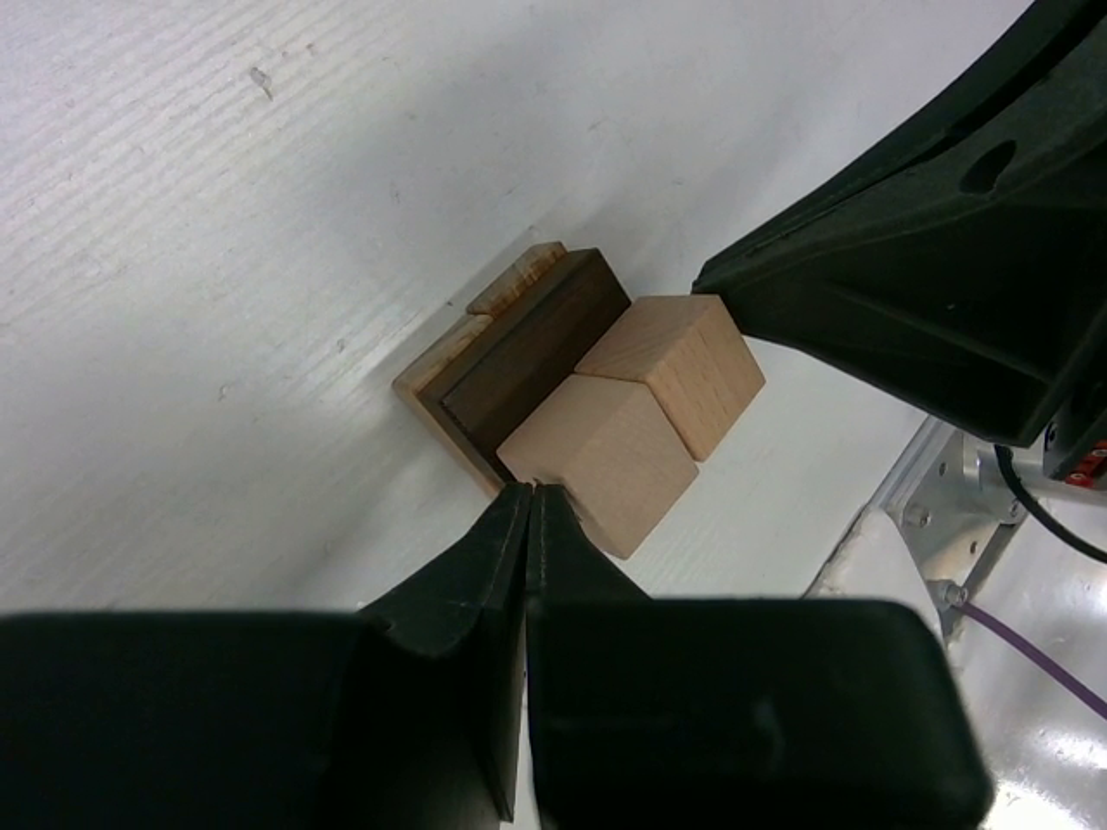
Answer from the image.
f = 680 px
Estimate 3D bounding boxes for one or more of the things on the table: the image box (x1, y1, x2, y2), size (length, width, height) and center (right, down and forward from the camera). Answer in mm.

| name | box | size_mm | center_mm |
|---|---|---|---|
| wooden board | [467, 242, 567, 318] | [31, 6, 18] | [-13, -40, 200] |

